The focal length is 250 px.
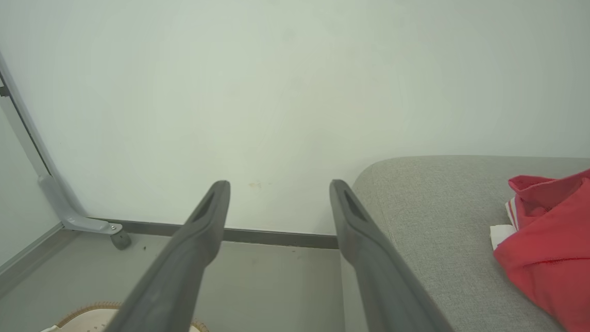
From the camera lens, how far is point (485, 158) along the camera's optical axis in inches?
18.41

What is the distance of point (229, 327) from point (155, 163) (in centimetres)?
46.2

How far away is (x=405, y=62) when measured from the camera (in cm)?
48.6

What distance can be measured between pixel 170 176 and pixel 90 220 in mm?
341

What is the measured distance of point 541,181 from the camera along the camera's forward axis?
0.242 meters

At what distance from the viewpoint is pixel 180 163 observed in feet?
2.198

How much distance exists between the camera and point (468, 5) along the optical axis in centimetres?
43.0

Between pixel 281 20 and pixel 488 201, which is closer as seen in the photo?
pixel 488 201

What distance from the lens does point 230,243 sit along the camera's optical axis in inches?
30.01

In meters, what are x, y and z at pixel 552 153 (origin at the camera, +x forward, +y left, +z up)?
(0.515, -0.545, 0.026)

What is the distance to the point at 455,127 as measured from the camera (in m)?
0.524

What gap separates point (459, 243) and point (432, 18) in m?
0.390

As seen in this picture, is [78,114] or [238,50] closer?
[238,50]

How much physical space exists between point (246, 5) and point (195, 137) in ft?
1.036

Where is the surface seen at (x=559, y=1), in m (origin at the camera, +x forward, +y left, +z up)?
(0.403, -0.441, 0.275)

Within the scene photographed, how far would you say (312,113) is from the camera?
558 mm

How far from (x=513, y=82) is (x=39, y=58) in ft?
3.457

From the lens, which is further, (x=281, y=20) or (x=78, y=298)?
(x=78, y=298)

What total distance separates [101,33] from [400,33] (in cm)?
62.7

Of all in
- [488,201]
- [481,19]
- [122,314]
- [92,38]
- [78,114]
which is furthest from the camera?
[78,114]

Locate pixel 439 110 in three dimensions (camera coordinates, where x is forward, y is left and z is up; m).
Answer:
(0.514, -0.294, 0.113)

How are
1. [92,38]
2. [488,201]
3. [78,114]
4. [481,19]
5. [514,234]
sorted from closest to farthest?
[514,234], [488,201], [481,19], [92,38], [78,114]

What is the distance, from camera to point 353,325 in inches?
13.57
